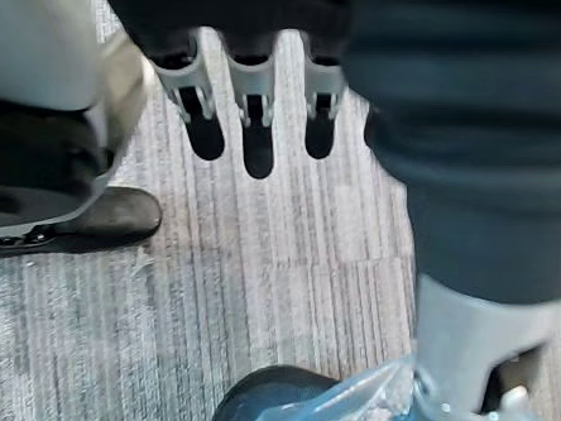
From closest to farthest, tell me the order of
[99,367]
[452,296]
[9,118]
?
[452,296]
[9,118]
[99,367]

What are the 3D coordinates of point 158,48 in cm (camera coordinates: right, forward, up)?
(-2.9, 9.8, 3.9)

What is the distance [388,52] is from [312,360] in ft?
1.537

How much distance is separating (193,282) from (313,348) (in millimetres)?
170

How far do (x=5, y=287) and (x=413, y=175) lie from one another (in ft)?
1.510

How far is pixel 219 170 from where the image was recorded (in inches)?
18.69

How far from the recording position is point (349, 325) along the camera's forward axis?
48.8cm

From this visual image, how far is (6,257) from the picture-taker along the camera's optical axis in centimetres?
39.6

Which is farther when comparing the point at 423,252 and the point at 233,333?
the point at 233,333

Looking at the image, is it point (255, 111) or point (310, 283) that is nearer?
point (255, 111)

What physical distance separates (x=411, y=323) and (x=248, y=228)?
0.262 m

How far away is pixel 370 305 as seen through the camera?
50.2 centimetres

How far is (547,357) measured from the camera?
1.892 feet

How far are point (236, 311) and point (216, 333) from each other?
33mm

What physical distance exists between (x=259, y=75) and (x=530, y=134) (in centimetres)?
9.8

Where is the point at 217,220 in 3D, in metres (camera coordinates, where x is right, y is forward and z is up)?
(-0.073, 0.464, -0.012)

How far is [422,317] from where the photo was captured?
0.223 ft

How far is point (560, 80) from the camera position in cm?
4.0

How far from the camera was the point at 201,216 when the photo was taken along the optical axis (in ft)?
1.505

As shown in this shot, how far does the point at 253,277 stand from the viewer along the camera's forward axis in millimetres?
465

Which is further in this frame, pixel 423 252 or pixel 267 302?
pixel 267 302

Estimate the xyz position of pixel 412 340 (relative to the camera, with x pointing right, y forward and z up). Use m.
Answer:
(0.184, 0.508, -0.179)

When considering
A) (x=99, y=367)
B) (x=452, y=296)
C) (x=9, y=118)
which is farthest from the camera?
(x=99, y=367)
